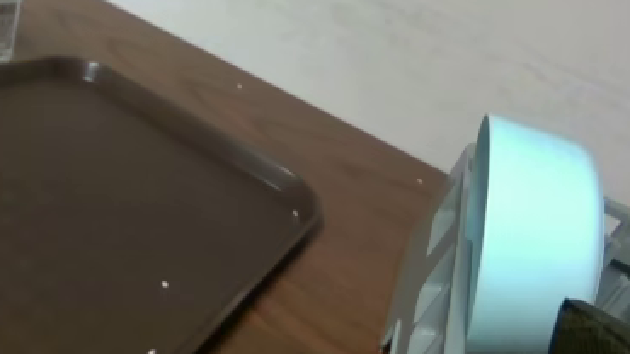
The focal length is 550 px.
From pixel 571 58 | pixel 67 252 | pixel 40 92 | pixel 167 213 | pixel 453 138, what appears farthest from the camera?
pixel 453 138

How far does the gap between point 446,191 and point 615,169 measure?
243mm

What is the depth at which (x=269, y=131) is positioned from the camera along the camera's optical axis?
22.35 inches

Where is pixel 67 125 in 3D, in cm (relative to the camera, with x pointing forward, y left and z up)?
(44.0, 20.5, 4.3)

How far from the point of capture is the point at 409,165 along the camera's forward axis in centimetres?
61.9

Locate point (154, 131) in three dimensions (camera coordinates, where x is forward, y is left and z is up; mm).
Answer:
(481, 144, 40)

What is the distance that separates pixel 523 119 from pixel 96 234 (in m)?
0.436

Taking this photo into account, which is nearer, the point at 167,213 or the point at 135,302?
the point at 135,302

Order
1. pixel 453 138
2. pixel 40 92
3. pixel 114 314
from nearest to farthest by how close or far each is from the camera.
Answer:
pixel 114 314 < pixel 40 92 < pixel 453 138

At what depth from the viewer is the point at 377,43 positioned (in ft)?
2.003

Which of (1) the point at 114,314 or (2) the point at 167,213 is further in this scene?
(2) the point at 167,213

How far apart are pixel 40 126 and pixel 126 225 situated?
5.15 inches

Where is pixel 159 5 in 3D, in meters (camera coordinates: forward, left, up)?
(0.694, 0.203, 0.223)

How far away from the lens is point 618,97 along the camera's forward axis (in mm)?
546

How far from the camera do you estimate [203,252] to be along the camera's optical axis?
37.5cm

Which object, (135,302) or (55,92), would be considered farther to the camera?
(55,92)

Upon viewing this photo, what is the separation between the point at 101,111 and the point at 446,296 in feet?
1.119

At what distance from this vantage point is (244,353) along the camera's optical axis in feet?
1.059

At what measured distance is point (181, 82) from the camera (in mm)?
590

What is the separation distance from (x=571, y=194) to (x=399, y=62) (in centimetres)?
39.9

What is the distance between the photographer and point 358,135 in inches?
25.09

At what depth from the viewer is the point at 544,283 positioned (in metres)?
0.229

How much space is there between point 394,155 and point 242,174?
0.700 feet
